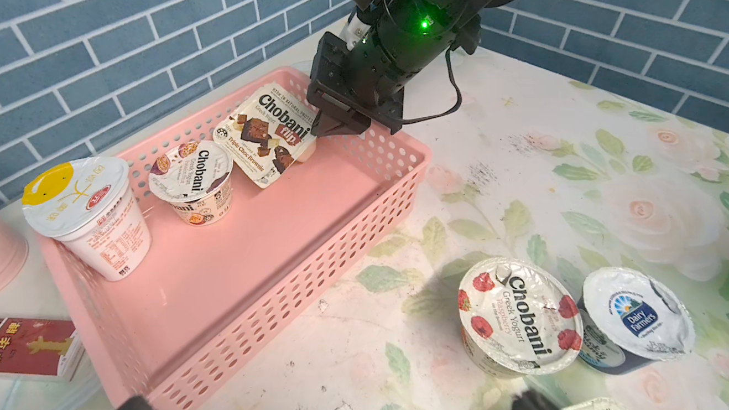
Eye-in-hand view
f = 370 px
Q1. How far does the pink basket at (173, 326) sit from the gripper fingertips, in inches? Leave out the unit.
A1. 12.5

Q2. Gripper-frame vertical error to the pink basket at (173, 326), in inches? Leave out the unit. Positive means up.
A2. -7.4

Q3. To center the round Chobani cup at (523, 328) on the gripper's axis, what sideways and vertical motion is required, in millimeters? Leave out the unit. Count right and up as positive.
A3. [156, -145]

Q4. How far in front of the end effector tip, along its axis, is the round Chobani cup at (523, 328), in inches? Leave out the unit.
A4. 6.3

